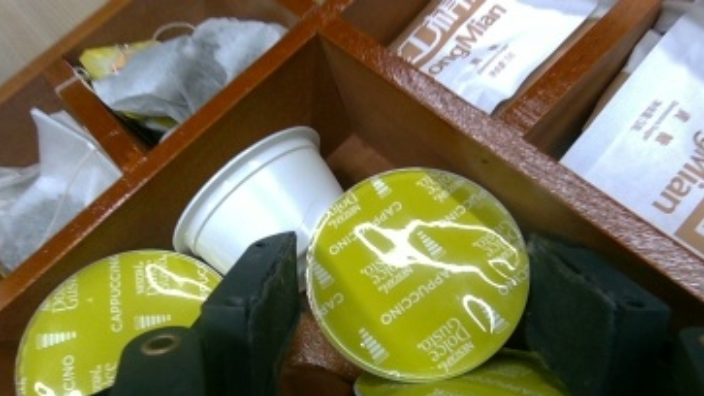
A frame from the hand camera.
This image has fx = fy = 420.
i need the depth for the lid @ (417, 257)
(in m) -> around 0.101 m
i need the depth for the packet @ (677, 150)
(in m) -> around 0.097 m
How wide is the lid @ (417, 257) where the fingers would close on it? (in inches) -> around 1.8 in
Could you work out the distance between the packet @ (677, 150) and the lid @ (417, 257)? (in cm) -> around 6.5 cm
